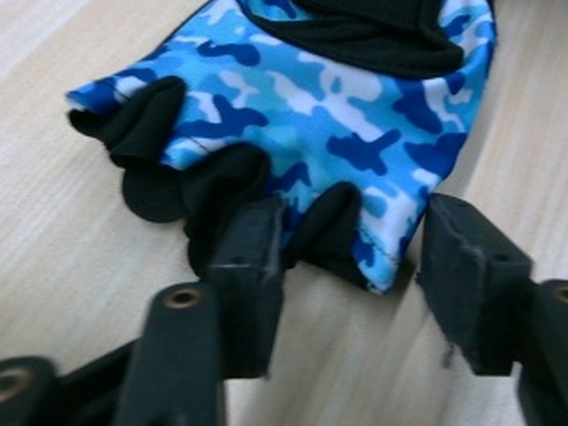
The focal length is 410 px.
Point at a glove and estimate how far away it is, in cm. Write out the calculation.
Location: (303, 97)
Edges: (82, 132), (468, 132)
Apparent size = 468 - 82 = 386 px
True size ≈ 8.9 cm
Distance from the camera = focal length * true size / apparent size = 410 * 8.9 / 386 = 9.5 cm
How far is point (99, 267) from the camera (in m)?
0.11
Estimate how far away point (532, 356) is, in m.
0.07
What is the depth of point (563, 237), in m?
0.12
